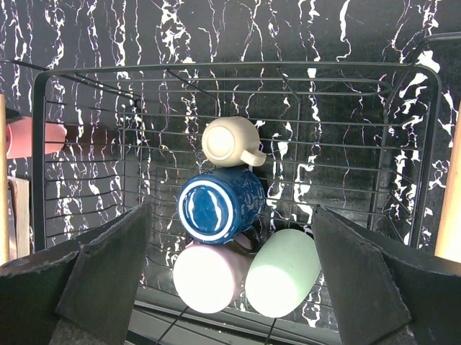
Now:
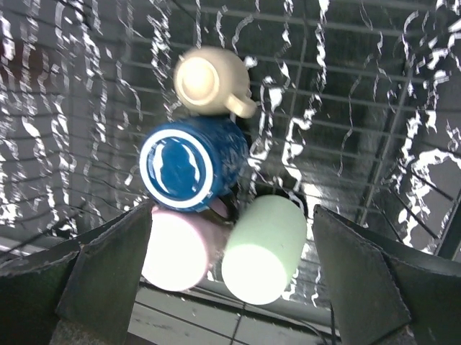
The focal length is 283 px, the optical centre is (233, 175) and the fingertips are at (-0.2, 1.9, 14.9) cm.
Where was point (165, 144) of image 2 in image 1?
[196, 191]
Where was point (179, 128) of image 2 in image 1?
[206, 178]
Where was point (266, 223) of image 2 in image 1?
[280, 249]
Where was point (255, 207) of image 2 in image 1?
[272, 238]
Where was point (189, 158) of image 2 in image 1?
[214, 201]
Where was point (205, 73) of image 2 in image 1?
[224, 136]
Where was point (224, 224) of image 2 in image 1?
[248, 255]
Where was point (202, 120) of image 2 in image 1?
[224, 171]
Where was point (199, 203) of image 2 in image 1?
[224, 235]
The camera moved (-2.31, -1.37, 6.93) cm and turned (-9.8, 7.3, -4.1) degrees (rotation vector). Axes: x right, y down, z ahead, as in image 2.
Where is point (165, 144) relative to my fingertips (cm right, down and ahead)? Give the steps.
In image 1: (196, 191)
Lens distortion: small
Corrected for the turn = (196, 191) rotated by (9.8, -7.3, 4.1) degrees = (159, 138)
Disparity in x = 159 - 165 = -6 px, too small to triangulate
Estimated depth ≈ 24.5 cm
Right of the camera = (x - centre x) * depth / focal length = (165 - 233) * 24.5 / 283 = -5.9 cm
Down from the camera = (y - centre y) * depth / focal length = (144 - 175) * 24.5 / 283 = -2.7 cm
Offset = (right, down, depth) - fingertips = (-5.9, -2.7, 24.5) - (-0.2, 1.9, 14.9) = (-5.7, -4.6, 9.6) cm
Between the fingers? no
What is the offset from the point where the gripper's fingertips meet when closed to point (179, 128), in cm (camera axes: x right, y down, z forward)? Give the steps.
In image 1: (206, 178)
Lens distortion: small
Corrected for the turn = (206, 178) rotated by (9.8, -7.3, 4.1) degrees = (170, 125)
Disparity in x = 170 - 179 = -9 px, too small to triangulate
Estimated depth ≈ 23.9 cm
Right of the camera = (x - centre x) * depth / focal length = (179 - 233) * 23.9 / 283 = -4.6 cm
Down from the camera = (y - centre y) * depth / focal length = (128 - 175) * 23.9 / 283 = -4.0 cm
Offset = (right, down, depth) - fingertips = (-4.6, -4.0, 23.9) - (-0.2, 1.9, 14.9) = (-4.4, -5.9, 9.0) cm
Between the fingers? no
